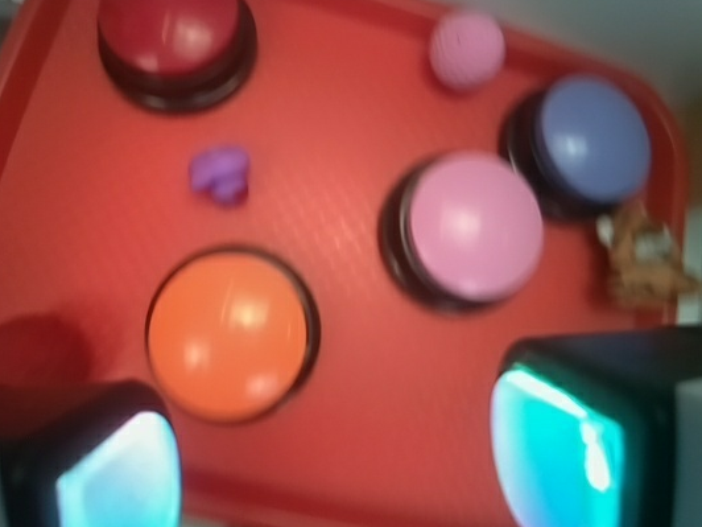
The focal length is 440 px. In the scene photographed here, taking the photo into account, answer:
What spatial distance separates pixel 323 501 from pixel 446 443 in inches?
2.82

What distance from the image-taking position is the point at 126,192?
22.5 cm

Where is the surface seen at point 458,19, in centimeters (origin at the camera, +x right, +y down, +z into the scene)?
(5.9, -13.4, 23.2)

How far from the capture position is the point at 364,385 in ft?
0.77

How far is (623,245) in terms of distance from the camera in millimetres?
241

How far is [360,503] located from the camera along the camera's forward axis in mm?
227

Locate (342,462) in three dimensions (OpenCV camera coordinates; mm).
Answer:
(-4, 104, 228)

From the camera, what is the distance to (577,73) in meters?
0.26

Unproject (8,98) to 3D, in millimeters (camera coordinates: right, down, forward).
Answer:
(-182, -87, 211)

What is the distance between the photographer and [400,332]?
23.9 centimetres

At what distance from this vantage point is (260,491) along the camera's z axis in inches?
8.60

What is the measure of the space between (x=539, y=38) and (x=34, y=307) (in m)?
0.32

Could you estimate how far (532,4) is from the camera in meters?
0.24

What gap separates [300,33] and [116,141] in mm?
122

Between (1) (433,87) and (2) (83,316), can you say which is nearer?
(2) (83,316)

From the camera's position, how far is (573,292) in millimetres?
257

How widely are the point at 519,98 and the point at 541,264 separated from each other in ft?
0.34

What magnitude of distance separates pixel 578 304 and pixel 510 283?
2.77 inches

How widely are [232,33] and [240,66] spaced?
0.065 ft
